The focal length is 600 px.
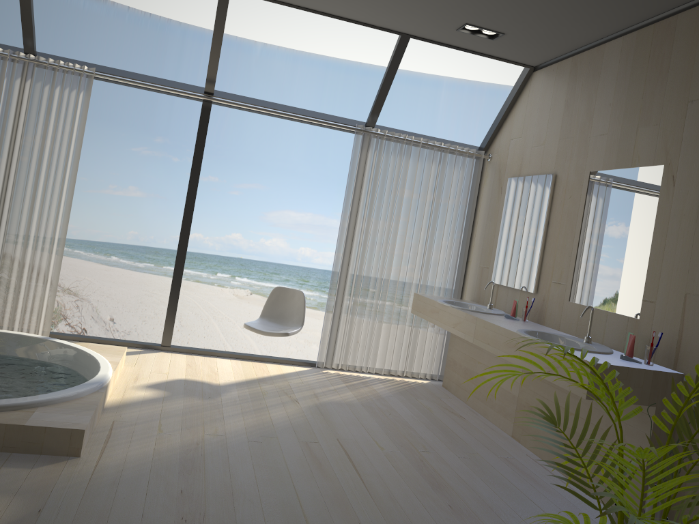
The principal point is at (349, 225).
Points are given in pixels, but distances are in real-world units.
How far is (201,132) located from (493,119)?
11.6m

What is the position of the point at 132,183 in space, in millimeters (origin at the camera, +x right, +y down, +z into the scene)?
(-5155, -993, 14327)

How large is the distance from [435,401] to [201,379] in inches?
70.8

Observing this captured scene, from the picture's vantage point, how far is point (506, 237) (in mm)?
4830

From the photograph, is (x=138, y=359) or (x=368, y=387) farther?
(x=368, y=387)

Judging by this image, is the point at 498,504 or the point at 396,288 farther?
the point at 396,288

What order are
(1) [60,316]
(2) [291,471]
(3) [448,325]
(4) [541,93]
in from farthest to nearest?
(1) [60,316] → (4) [541,93] → (3) [448,325] → (2) [291,471]

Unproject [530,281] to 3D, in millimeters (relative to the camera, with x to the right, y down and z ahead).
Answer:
(1314, 406, 4399)

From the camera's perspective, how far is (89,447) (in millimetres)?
2812

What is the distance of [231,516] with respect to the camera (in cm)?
239

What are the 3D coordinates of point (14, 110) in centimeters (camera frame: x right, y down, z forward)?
(-249, -85, 449)

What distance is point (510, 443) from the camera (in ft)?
13.0

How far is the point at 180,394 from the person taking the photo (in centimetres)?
382

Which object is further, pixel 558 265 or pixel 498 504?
pixel 558 265

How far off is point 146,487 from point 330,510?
0.78 m

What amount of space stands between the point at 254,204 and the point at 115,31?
513 centimetres

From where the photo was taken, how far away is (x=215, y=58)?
4.67 metres

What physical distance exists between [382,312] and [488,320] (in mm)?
1404

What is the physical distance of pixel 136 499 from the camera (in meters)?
2.40

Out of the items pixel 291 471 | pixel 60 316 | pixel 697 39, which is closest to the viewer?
pixel 291 471

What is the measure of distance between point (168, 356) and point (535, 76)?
144 inches

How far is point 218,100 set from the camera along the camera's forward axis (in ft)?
15.7

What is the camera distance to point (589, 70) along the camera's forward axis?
4160 mm
